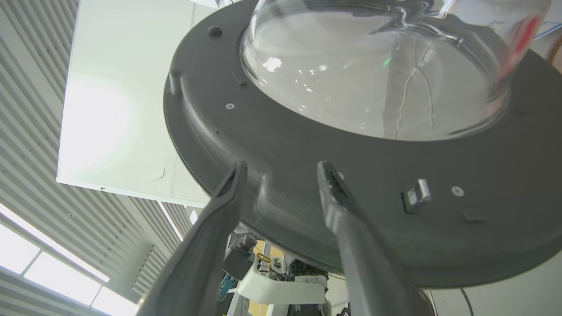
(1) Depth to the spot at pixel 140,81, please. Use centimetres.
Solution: 86.9 centimetres from the camera.
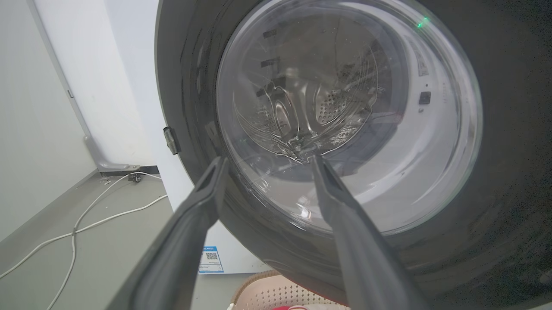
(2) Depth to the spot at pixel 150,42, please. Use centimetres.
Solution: 31.1 centimetres from the camera.
